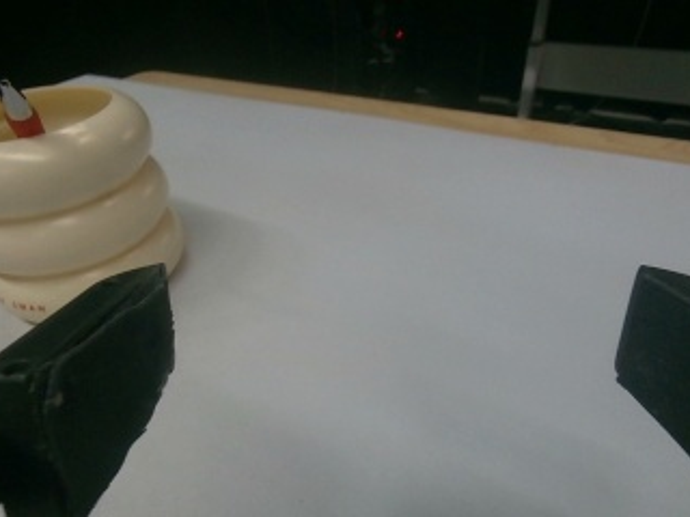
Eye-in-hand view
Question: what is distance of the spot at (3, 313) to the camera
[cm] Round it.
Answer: 26 centimetres

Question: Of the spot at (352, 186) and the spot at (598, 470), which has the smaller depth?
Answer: the spot at (598, 470)

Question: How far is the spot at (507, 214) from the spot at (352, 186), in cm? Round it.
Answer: 11 centimetres

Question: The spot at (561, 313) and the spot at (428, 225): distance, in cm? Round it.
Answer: 10 centimetres

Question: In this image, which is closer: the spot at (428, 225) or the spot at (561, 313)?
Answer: the spot at (561, 313)

